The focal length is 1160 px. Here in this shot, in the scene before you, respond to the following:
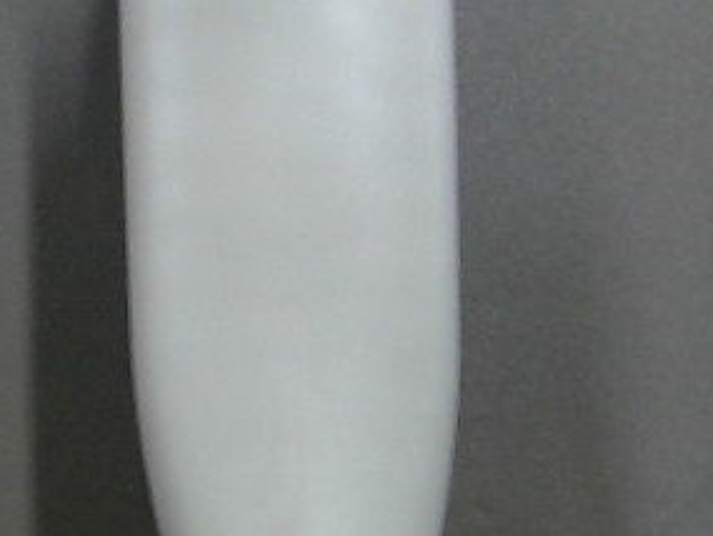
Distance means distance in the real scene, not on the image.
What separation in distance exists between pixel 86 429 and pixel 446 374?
0.099m

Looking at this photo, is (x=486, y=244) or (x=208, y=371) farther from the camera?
(x=486, y=244)

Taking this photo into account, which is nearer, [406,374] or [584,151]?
[406,374]

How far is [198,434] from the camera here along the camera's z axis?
4.94 inches

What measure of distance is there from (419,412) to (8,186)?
0.379ft

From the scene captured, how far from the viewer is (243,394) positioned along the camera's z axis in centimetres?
12.5

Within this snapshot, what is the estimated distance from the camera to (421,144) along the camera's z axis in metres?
0.134

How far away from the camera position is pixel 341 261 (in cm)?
12.8

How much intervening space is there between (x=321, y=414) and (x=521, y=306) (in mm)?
103

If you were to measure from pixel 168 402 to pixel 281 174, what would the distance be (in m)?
0.028

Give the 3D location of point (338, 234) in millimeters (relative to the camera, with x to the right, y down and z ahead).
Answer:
(-2, -4, 128)

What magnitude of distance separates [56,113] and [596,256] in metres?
0.105

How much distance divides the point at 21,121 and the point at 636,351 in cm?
12.3

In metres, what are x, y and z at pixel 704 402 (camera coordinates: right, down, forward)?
(0.064, 0.025, 0.223)

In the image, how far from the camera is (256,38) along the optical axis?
130 mm

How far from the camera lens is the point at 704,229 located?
0.743 ft

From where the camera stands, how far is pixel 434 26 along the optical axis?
0.455 ft

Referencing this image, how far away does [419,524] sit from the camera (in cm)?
13.1

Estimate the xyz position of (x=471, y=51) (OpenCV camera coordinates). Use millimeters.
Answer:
(21, -40, 226)

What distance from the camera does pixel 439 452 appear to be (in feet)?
0.439
